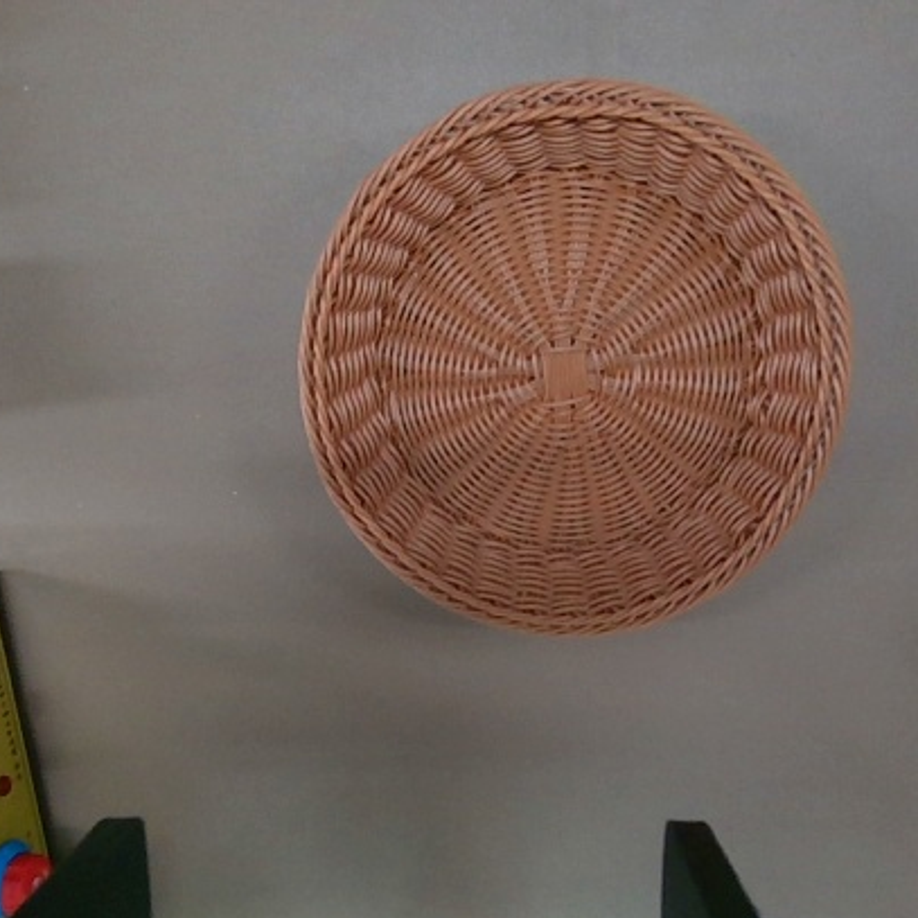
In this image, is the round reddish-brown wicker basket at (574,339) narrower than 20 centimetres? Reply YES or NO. NO
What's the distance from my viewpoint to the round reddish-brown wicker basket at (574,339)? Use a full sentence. In this image, the depth of the round reddish-brown wicker basket at (574,339) is roughly 0.50 metres.
